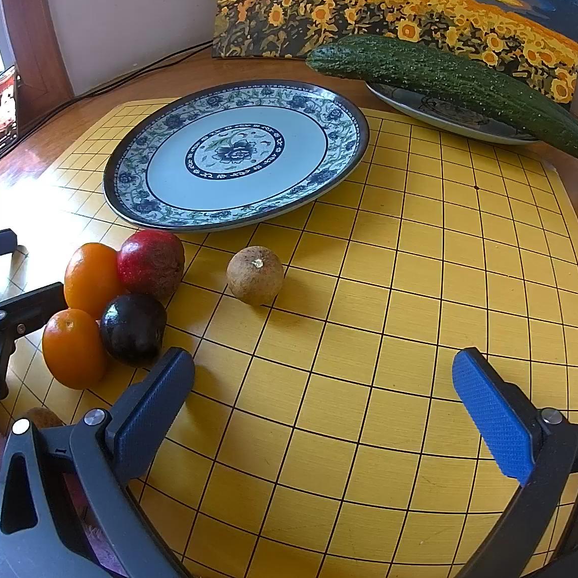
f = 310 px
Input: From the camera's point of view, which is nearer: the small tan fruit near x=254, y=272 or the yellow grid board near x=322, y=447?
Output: yellow grid board
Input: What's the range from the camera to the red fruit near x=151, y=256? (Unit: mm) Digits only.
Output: 109
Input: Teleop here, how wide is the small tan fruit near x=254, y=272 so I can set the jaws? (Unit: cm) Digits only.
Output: 2.2
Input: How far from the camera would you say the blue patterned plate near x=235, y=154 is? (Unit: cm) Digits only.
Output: 18.6
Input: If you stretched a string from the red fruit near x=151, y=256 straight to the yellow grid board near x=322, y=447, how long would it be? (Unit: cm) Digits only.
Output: 9.6
